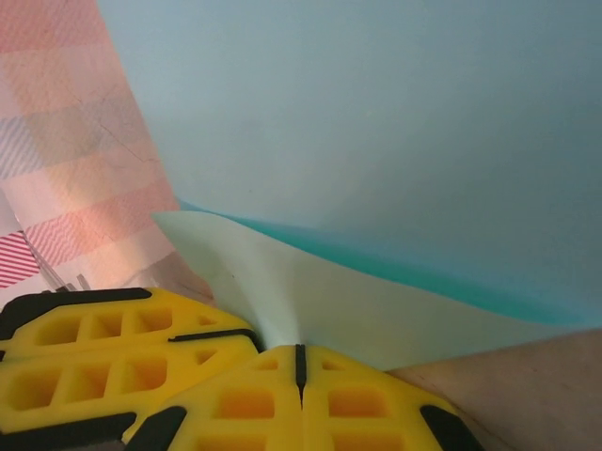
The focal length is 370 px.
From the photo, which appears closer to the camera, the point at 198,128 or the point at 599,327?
the point at 599,327

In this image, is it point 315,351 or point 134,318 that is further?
point 134,318

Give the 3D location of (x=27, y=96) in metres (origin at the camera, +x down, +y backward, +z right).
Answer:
(-0.070, -0.196, -0.144)

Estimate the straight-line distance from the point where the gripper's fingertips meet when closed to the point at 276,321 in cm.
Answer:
1.3

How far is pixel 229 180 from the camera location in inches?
3.44

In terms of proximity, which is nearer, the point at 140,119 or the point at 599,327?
the point at 599,327

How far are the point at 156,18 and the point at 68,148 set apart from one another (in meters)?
0.131

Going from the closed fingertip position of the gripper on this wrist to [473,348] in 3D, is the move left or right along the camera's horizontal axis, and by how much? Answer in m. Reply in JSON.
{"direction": "right", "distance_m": 0.026}

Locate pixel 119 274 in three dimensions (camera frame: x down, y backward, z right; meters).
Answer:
(0.028, -0.215, -0.103)

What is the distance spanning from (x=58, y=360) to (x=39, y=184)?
0.833 feet

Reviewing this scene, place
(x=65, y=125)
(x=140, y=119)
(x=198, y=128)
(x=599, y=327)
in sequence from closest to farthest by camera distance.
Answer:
1. (x=599, y=327)
2. (x=198, y=128)
3. (x=140, y=119)
4. (x=65, y=125)

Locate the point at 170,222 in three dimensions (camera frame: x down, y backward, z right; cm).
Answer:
(-0.1, -11.7, -4.0)

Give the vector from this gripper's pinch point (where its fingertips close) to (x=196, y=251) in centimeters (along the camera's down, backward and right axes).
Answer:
(-2.7, -2.2, -3.3)

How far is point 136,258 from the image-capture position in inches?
6.87

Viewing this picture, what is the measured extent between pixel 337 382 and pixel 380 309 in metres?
0.017

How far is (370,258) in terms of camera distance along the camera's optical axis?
0.066 m

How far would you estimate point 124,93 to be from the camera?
10.9cm

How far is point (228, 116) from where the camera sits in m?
0.078

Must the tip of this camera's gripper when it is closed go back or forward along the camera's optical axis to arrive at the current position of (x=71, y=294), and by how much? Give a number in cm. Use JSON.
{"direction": "forward", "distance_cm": 2.0}

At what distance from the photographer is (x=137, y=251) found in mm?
168

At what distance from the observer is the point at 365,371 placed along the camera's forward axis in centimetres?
7.4

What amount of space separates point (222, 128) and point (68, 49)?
8.7cm

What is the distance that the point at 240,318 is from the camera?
112mm

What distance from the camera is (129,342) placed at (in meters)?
0.099

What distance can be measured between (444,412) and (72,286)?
0.452m

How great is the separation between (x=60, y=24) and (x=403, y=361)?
14.6cm

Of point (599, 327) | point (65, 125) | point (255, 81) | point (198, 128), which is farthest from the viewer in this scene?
point (65, 125)
